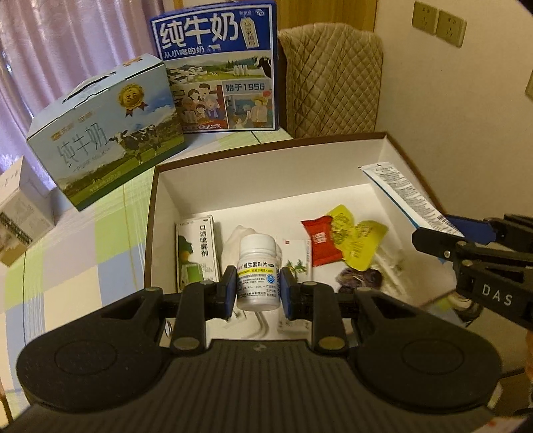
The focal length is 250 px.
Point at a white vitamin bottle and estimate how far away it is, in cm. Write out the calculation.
Location: (258, 266)
Edge pixels: (258, 313), (259, 233)
Size in the image = √((259 − 258)² + (313 − 233)²) = 80 px
Real size ≈ 5.0 cm
Distance = focal length × real size ÷ size in the image = 250 × 5.0 ÷ 80 = 15.6 cm
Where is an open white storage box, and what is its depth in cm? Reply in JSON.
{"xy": [266, 180], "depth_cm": 36.6}
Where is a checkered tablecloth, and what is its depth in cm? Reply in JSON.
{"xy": [83, 250], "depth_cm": 36.4}
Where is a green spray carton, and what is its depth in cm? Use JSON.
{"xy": [197, 253], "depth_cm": 32.3}
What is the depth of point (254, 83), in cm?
43.0
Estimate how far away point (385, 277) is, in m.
0.279
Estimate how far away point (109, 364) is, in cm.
4.5
